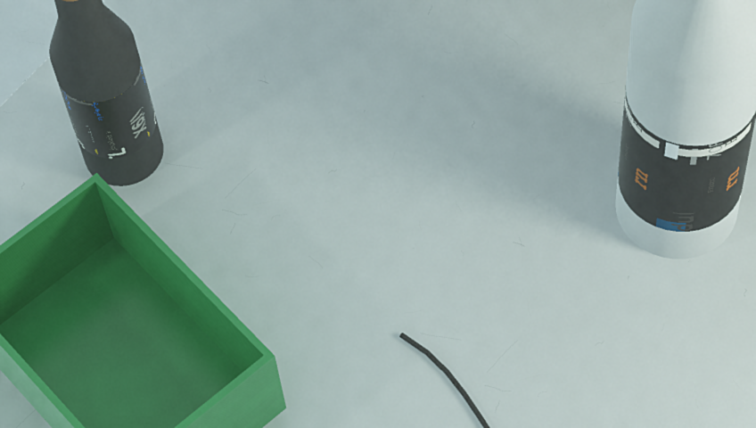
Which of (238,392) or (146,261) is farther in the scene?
(146,261)

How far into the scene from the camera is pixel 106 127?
1.491 metres

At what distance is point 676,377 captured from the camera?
4.790 feet

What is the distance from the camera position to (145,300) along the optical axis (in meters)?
1.509

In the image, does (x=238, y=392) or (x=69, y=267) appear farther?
(x=69, y=267)

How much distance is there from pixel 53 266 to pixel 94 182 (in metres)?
0.077

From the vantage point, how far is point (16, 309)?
150.7 centimetres

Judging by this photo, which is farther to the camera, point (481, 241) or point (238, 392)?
point (481, 241)

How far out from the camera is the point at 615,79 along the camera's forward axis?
158.4 cm

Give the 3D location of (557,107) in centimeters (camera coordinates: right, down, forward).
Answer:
(13.4, -8.0, 157.5)

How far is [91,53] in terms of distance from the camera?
1426 mm

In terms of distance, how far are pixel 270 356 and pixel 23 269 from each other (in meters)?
0.205

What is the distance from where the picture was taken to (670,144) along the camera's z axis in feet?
4.517

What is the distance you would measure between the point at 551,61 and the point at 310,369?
0.310 metres

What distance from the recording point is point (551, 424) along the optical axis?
1447 mm

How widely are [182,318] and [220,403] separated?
0.435 feet

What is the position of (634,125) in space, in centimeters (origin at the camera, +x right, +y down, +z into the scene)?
(17.0, -5.9, 139.4)

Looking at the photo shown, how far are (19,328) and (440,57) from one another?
1.239 feet

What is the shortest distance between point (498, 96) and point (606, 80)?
82 mm

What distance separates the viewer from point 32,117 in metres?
1.596

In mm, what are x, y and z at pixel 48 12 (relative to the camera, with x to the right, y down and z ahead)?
(-395, -242, 2528)
